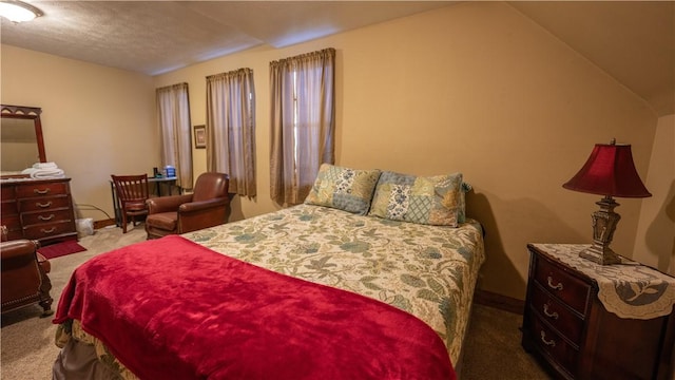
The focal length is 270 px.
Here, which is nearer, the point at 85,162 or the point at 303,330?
the point at 303,330

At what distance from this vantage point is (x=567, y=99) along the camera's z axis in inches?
74.9

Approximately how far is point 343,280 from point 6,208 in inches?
170

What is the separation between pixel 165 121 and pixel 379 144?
12.7 feet

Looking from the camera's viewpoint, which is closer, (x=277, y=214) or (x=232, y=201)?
(x=277, y=214)

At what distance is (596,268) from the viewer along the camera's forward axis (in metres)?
1.33

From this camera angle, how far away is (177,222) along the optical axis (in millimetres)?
3006

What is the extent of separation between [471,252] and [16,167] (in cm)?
525

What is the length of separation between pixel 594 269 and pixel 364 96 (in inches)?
84.8

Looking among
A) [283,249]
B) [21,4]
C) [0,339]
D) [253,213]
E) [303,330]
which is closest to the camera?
[303,330]

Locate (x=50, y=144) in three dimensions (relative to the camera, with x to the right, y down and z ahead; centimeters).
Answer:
(-400, -64, 371)

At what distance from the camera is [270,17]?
240 cm

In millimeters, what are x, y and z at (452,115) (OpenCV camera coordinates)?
(986, -635, 2277)

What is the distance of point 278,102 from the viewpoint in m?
3.12

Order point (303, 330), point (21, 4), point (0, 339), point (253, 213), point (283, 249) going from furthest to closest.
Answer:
point (253, 213)
point (21, 4)
point (0, 339)
point (283, 249)
point (303, 330)

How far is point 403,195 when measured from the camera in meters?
2.13

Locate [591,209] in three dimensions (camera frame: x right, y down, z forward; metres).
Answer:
(1.81, 0.14, 1.90)

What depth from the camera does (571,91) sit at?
1887 mm

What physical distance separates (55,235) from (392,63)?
4576 millimetres

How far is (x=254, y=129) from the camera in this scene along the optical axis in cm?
346

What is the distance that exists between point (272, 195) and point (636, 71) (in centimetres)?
319

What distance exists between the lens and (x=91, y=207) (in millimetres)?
4145
